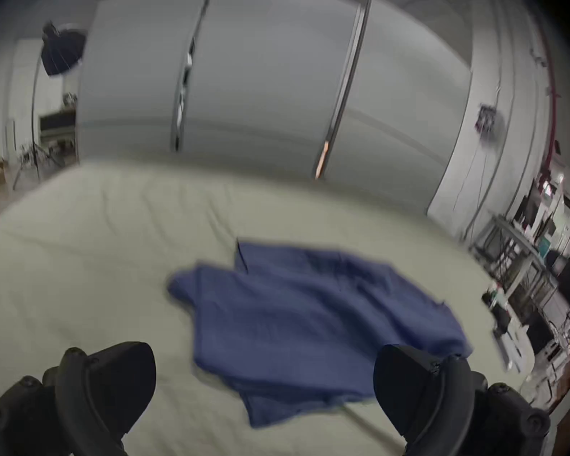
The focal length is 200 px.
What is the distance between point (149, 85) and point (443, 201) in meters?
3.119

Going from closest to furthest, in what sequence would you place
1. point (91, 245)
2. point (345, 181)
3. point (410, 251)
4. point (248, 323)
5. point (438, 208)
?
point (248, 323)
point (91, 245)
point (410, 251)
point (345, 181)
point (438, 208)

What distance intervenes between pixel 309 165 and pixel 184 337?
138.4 centimetres

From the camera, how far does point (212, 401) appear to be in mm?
144

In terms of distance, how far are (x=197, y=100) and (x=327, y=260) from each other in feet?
4.309

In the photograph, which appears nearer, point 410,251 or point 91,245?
point 91,245

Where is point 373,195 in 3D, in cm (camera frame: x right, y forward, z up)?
(48.9, 105.8, 18.5)

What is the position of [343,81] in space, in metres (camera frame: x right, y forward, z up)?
(0.407, 1.128, 0.984)

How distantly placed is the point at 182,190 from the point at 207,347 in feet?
1.448

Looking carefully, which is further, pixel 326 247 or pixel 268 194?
pixel 268 194

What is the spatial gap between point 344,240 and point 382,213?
41.6 centimetres

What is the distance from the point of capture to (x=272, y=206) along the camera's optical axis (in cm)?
54.8

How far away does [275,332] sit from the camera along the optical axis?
22.1 cm

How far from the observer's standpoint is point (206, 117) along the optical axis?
1159mm

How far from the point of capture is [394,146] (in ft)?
4.515

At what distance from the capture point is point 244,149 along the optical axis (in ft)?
4.295

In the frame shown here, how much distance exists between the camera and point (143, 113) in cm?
103.4

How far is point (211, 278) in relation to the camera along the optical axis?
261 millimetres

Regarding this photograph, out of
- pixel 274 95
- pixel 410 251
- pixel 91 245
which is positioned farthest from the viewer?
pixel 274 95

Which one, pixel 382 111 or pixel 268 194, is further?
pixel 382 111

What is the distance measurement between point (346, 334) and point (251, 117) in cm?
133.3

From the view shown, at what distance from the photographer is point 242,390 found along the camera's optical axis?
0.162m

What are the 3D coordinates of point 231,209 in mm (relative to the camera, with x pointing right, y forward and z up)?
(-127, 475, 45)
